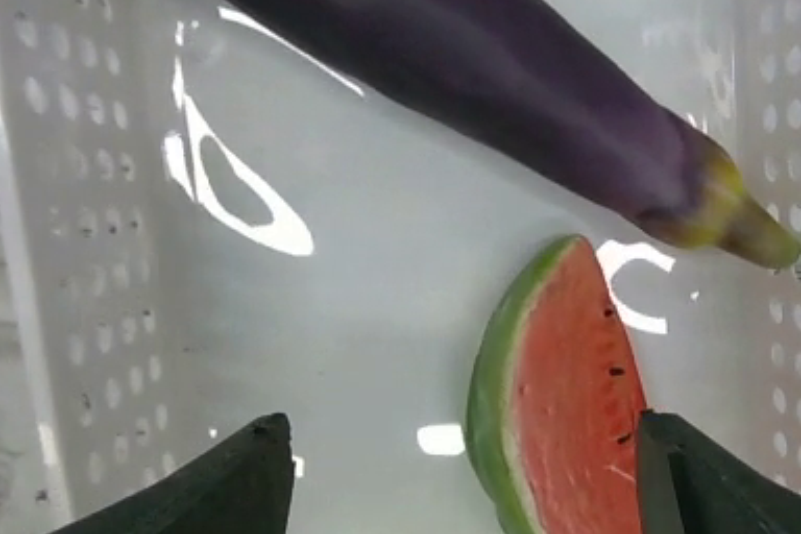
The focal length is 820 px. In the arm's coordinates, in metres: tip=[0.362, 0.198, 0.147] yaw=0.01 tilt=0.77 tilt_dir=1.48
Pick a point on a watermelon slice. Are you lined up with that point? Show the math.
Watermelon slice: pixel (566, 434)
Where the gripper would land if it went straight down: (450, 348)
Error right in the image ≈ 0.034 m
Error up in the image ≈ -0.023 m
Image right, in the arm's axes = (cos(yaw), sin(yaw)) = (cos(0.01), sin(0.01)) = (1.000, 0.010)
Image up, in the arm's axes = (-sin(yaw), cos(yaw)) = (-0.010, 1.000)
Move = error right · image right + error up · image up = 0.034 · (1.000, 0.010) + (-0.023) · (-0.010, 1.000) = (0.034, -0.023) m
Goal = tip + move = (0.362, 0.198) + (0.034, -0.023) = (0.396, 0.175) m
Distance to move = √(0.034² + (-0.023)²) = 0.041 m
Lined up (within 0.02 m)? 0.041 ≥ 0.02, so no
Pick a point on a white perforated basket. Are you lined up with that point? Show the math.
White perforated basket: pixel (57, 238)
Where the gripper would land if it went straight down: (450, 348)
Error right in the image ≈ -0.093 m
Error up in the image ≈ 0.038 m
Image right, in the arm's axes = (cos(yaw), sin(yaw)) = (cos(0.01), sin(0.01)) = (1.000, 0.010)
Image up, in the arm's axes = (-sin(yaw), cos(yaw)) = (-0.010, 1.000)
Move = error right · image right + error up · image up = -0.093 · (1.000, 0.010) + 0.038 · (-0.010, 1.000) = (-0.093, 0.037) m
Goal = tip + move = (0.362, 0.198) + (-0.093, 0.037) = (0.269, 0.235) m
Distance to move = √((-0.093)² + 0.037²) = 0.100 m
Lined up (within 0.02 m)? 0.100 ≥ 0.02, so no
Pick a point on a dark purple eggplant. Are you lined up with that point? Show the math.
Dark purple eggplant: pixel (453, 30)
Where the gripper would land if it went straight down: (450, 348)
Error right in the image ≈ 0.002 m
Error up in the image ≈ 0.091 m
Image right, in the arm's axes = (cos(yaw), sin(yaw)) = (cos(0.01), sin(0.01)) = (1.000, 0.010)
Image up, in the arm's axes = (-sin(yaw), cos(yaw)) = (-0.010, 1.000)
Move = error right · image right + error up · image up = 0.002 · (1.000, 0.010) + 0.091 · (-0.010, 1.000) = (0.001, 0.091) m
Goal = tip + move = (0.362, 0.198) + (0.001, 0.091) = (0.363, 0.289) m
Distance to move = √(0.001² + 0.091²) = 0.091 m
Lined up (within 0.02 m)? 0.091 ≥ 0.02, so no
